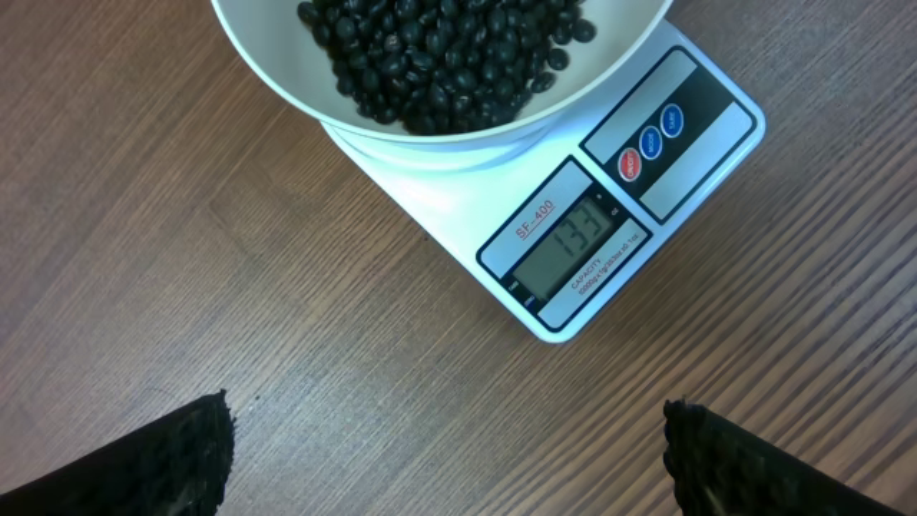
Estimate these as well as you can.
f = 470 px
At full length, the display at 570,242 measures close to 2.0 inches.
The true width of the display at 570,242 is 0.8 inches.
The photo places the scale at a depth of 8.8 inches.
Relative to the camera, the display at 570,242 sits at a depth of 8.8 inches.
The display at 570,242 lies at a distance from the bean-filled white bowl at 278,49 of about 5.9 inches.
